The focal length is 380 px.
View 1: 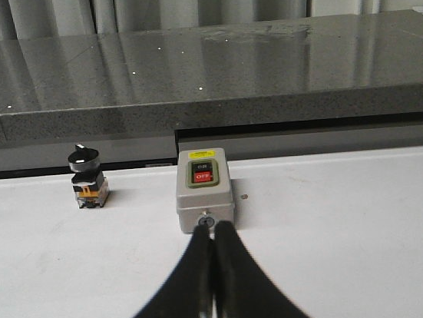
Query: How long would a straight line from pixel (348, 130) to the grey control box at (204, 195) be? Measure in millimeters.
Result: 258 millimetres.
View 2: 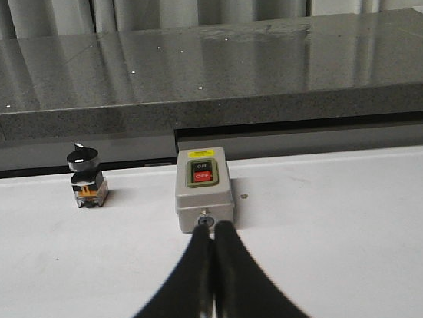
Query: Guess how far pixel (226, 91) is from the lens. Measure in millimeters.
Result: 507 millimetres.
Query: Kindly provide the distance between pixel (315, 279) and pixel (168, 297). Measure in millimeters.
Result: 288 millimetres.
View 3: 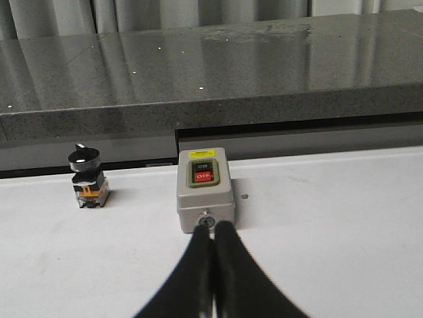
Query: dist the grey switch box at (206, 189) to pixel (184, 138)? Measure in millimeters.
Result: 159 millimetres.
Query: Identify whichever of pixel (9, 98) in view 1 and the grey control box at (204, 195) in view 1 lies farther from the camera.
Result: Pixel (9, 98) in view 1.
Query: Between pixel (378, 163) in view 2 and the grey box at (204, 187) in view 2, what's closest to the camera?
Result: The grey box at (204, 187) in view 2.
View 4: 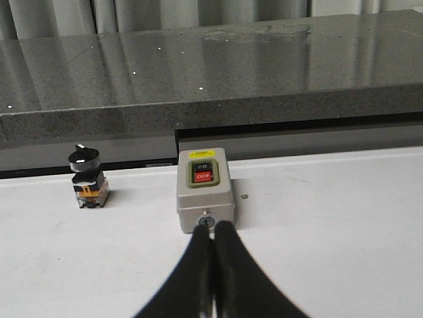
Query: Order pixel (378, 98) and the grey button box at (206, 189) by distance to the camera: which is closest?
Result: The grey button box at (206, 189).
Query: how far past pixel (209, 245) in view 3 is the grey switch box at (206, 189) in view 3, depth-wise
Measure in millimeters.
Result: 285 millimetres.
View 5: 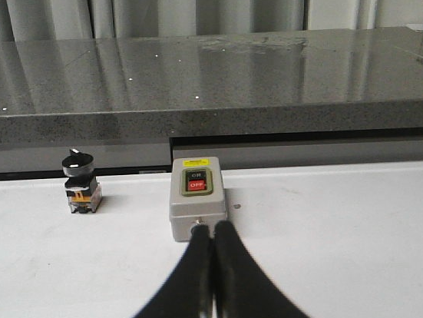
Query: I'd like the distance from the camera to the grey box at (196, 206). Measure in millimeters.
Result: 380 millimetres.
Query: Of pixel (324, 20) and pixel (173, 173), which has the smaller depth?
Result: Pixel (173, 173).
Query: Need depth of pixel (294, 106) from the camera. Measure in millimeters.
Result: 487 millimetres.
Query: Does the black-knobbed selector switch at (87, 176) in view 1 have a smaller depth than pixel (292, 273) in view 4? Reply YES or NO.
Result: NO.
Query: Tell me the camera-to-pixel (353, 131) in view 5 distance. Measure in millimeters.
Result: 530 millimetres.
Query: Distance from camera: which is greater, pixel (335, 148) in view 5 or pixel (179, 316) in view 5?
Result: Pixel (335, 148) in view 5.
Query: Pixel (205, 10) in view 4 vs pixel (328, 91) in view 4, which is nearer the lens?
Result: Pixel (328, 91) in view 4.
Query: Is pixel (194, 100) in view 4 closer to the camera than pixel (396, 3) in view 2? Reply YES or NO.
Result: YES.
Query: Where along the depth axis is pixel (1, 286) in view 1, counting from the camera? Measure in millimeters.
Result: 355 millimetres.
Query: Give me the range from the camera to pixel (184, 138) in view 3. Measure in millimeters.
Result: 526 millimetres.
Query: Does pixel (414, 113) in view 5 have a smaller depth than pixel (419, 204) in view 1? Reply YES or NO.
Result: NO.
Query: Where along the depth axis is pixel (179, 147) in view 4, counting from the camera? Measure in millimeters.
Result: 533 millimetres.
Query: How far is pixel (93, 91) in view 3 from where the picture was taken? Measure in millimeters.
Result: 551 millimetres.
